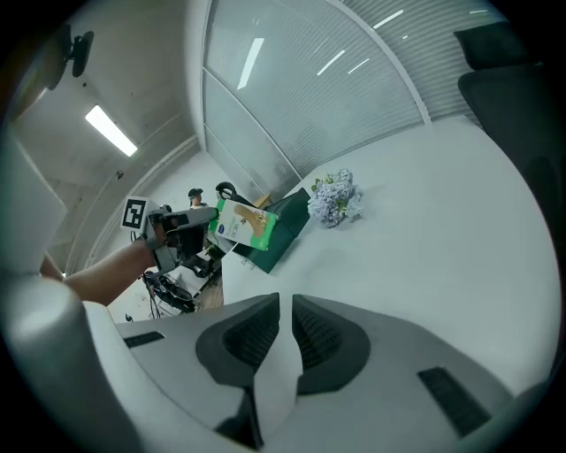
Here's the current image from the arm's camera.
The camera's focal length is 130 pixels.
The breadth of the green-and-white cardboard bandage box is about 7cm.
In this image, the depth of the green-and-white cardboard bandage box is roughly 25cm.
